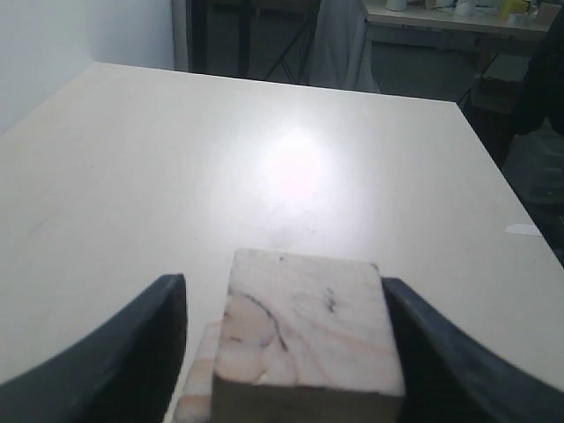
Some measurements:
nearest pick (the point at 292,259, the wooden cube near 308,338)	the wooden cube near 308,338
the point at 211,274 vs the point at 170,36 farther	the point at 170,36
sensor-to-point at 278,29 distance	3506 millimetres
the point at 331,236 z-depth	479 millimetres
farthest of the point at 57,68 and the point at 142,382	the point at 57,68
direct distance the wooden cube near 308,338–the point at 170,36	1337 millimetres
